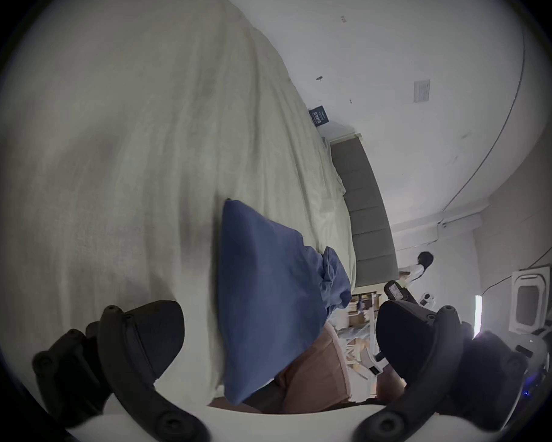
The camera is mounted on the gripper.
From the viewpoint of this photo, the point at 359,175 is 1123 millimetres away.
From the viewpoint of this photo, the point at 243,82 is 227 millimetres away.
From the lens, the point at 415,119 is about 1026 millimetres away.
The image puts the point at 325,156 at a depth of 967 millimetres.
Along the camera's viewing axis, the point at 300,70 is 786 millimetres out.
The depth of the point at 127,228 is 75 millimetres.
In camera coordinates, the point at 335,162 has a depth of 1242 millimetres.
